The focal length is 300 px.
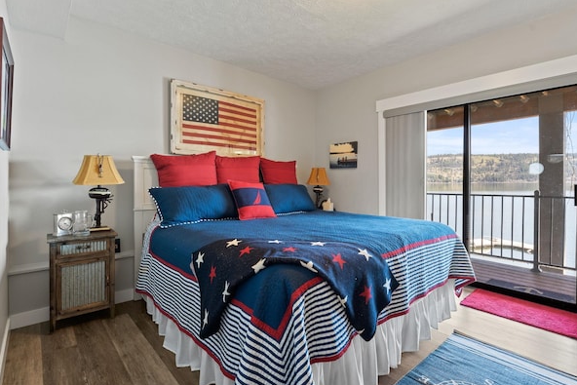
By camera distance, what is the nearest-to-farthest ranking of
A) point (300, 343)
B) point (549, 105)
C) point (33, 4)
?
point (300, 343) → point (33, 4) → point (549, 105)

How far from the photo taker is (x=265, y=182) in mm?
3529

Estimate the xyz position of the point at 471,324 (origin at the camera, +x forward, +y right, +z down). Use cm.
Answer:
(229, 142, 102)

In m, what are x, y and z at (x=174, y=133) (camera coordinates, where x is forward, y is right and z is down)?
(3.10, -1.17, -0.61)

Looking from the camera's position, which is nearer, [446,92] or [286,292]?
[286,292]

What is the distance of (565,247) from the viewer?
2.66m

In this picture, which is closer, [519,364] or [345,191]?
[519,364]

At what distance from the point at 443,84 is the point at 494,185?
120cm

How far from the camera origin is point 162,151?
3.06 metres

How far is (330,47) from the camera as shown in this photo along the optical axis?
122 inches

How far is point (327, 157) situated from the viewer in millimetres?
4376

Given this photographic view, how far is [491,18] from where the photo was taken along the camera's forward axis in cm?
253

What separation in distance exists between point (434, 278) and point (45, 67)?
3.38 m

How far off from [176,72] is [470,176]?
329 centimetres

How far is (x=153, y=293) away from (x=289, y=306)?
145 centimetres

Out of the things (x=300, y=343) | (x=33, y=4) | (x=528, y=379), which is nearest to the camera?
(x=300, y=343)

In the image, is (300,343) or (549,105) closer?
(300,343)

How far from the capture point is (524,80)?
2.62m

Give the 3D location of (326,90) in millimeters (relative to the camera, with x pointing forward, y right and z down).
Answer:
(4393, 574, -1516)

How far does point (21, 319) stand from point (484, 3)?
14.2 ft

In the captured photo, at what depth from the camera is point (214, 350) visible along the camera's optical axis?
4.57 ft

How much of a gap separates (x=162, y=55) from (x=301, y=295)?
291 cm

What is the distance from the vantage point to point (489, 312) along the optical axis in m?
2.49
